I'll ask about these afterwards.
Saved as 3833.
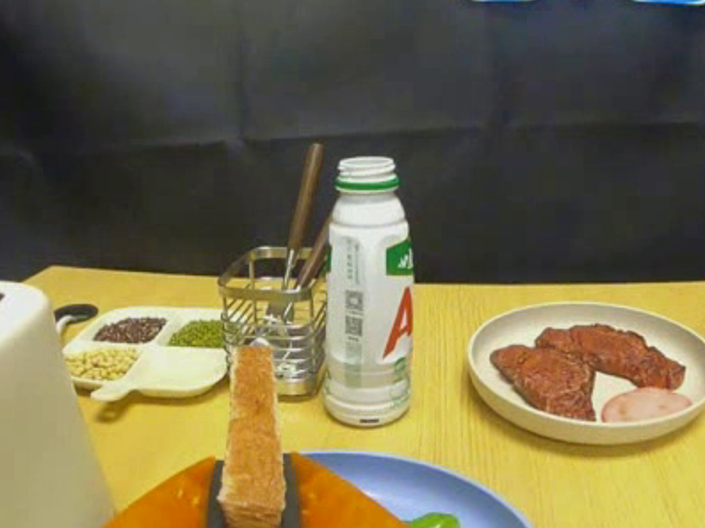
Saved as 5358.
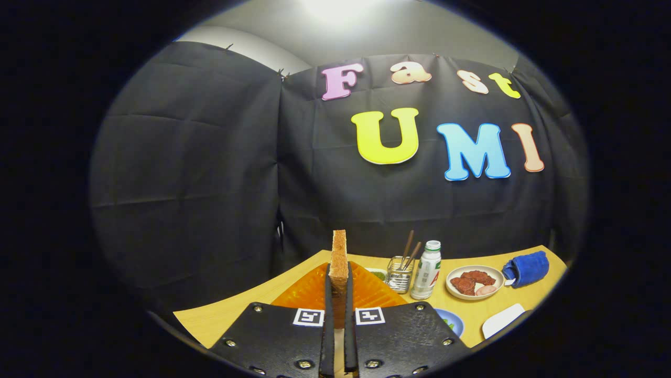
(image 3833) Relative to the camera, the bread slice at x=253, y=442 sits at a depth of one hundred thirty-six millimetres.
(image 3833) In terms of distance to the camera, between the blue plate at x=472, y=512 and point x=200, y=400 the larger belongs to point x=200, y=400.
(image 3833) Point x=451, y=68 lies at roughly six hundred sixty-seven millimetres from the camera.
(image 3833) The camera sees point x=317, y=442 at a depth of four hundred millimetres.
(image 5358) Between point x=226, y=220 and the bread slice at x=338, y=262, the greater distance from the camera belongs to point x=226, y=220.
